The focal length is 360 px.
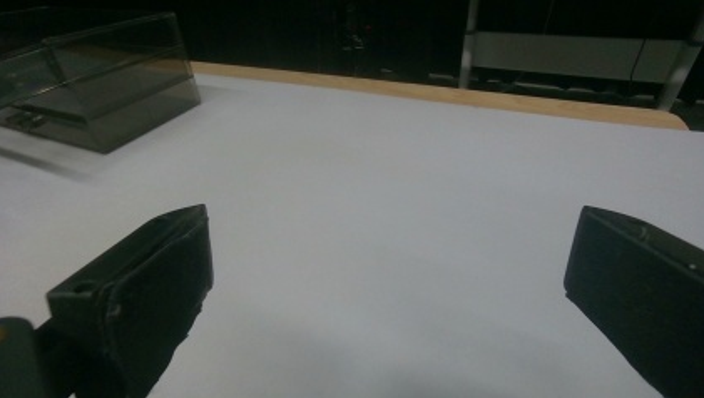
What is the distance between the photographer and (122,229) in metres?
0.261

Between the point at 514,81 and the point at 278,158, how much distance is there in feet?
5.488

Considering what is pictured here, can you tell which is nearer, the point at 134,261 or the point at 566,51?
the point at 134,261

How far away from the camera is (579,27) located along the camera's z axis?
57.47 inches

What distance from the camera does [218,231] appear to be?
255 mm

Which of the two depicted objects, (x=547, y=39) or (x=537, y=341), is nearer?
(x=537, y=341)

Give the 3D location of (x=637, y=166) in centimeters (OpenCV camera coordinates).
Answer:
(23.3, -2.7, 29.4)

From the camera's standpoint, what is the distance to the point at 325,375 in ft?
0.559

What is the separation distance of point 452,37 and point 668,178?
1528 mm

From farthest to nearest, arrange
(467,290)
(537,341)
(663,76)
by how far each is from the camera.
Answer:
1. (663,76)
2. (467,290)
3. (537,341)

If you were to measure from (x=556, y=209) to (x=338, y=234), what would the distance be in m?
0.155

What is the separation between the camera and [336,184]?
292mm

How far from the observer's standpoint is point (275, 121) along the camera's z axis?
39.2cm

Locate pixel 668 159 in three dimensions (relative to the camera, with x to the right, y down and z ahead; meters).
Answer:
(0.262, -0.033, 0.300)

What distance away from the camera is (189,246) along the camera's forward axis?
7.7 cm

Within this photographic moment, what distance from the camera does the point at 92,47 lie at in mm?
318

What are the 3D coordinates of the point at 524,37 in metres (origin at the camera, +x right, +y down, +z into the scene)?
(0.731, -0.686, 1.536)

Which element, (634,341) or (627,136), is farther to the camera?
(627,136)

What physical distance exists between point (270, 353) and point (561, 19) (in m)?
1.759

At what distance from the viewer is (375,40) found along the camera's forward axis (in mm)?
1634

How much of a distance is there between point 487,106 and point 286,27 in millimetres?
1258

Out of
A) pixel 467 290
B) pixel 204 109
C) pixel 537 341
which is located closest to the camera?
pixel 537 341

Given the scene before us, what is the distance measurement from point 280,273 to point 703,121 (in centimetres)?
191.4
